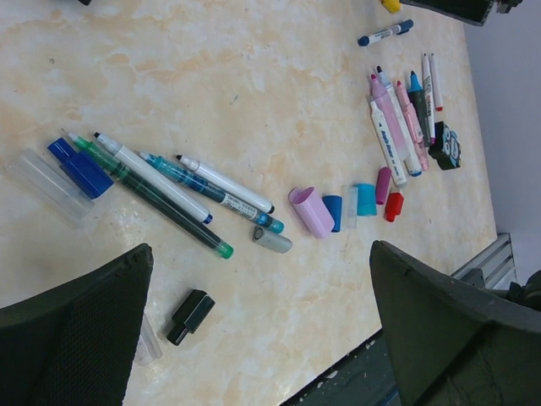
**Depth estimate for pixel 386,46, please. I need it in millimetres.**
450 millimetres

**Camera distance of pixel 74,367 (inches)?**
3.3 inches

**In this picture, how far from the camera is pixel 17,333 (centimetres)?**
6.4 centimetres

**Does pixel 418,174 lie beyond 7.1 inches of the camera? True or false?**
true

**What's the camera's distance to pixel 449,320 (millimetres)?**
87 millimetres

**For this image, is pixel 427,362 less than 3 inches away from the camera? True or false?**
false

